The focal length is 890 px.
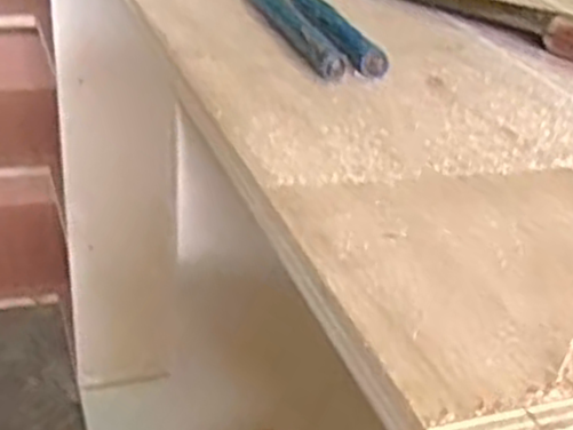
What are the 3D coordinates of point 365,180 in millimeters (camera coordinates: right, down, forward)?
(33, -14, 369)

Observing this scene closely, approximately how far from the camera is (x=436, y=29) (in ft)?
1.841

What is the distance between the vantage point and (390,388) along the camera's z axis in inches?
10.04

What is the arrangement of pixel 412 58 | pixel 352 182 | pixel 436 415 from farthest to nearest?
pixel 412 58
pixel 352 182
pixel 436 415

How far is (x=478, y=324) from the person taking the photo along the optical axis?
0.282 metres

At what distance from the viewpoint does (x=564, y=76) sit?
0.507m

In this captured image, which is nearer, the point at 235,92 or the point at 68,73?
the point at 235,92

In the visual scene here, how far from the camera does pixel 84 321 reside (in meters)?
1.366

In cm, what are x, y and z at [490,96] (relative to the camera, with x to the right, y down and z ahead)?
(10.8, -6.3, 46.5)

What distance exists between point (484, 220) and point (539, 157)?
73 mm

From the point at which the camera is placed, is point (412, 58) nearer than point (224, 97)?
No

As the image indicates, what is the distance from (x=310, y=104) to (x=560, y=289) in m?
0.178

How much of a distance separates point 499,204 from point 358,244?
7.2cm

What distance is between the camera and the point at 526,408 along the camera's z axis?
246 millimetres

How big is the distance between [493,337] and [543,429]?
43mm

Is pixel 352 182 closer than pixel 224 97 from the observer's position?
Yes

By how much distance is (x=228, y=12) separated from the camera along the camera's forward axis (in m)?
0.554

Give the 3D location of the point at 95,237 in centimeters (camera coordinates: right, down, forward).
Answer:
(-27.7, 3.3, 131.7)

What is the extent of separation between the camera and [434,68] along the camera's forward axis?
498mm

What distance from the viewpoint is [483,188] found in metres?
0.369

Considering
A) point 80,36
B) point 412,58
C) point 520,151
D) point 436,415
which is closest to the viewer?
point 436,415

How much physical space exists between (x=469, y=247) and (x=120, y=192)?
1.016 m

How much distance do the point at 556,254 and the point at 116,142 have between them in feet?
3.274
